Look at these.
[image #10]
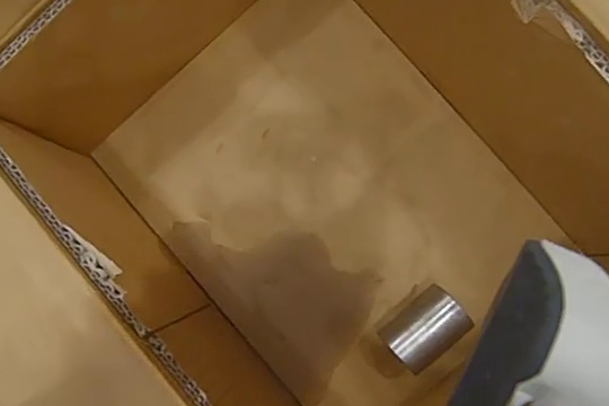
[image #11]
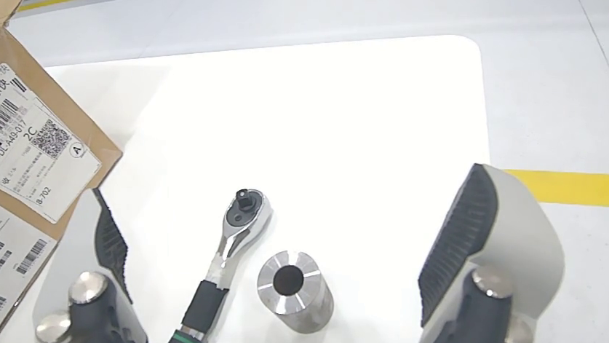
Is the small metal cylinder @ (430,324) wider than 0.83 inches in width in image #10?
Yes
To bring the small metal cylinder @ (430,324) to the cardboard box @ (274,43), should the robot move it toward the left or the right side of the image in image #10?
Left
